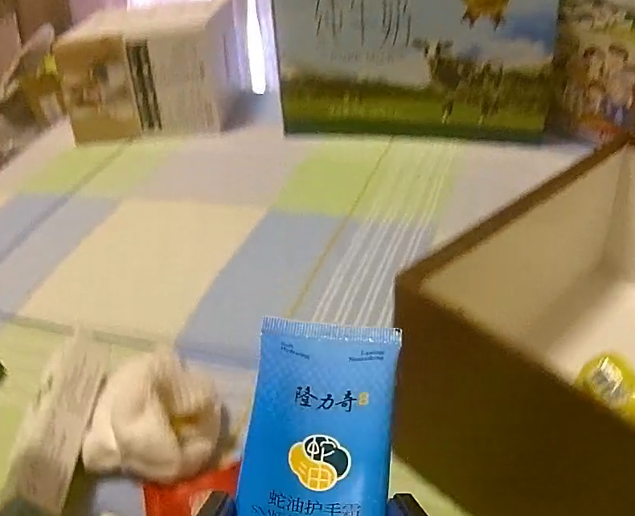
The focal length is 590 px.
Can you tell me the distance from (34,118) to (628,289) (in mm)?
1196

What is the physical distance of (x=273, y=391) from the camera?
0.15 m

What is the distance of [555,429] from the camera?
8.02 inches

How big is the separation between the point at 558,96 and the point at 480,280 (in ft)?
1.37

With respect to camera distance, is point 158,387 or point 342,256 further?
point 342,256

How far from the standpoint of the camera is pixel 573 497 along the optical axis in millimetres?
208

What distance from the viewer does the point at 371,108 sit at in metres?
0.61

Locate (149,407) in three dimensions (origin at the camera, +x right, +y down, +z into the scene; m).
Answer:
(-0.082, 0.071, 0.279)

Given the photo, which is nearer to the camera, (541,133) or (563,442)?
(563,442)

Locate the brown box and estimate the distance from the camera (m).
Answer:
[482, 370], 0.223 m

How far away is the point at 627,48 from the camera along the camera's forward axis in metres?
0.52

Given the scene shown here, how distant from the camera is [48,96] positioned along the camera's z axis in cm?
112.9

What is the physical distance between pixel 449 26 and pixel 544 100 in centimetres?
12.3

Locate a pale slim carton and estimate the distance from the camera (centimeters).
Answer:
[56, 443], 28.5 centimeters

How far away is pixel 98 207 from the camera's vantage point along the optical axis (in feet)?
1.81

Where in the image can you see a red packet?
(185, 499)

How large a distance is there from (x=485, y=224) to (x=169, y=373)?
17.4 cm

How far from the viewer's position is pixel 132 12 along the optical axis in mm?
662

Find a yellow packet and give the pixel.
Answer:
[627,395]

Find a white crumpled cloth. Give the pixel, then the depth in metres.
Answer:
(153, 419), 0.275 metres

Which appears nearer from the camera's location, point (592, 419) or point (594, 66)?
point (592, 419)

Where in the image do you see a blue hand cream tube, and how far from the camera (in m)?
[317, 451], 0.136 m

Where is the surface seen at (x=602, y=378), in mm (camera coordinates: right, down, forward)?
(171, 67, 327)
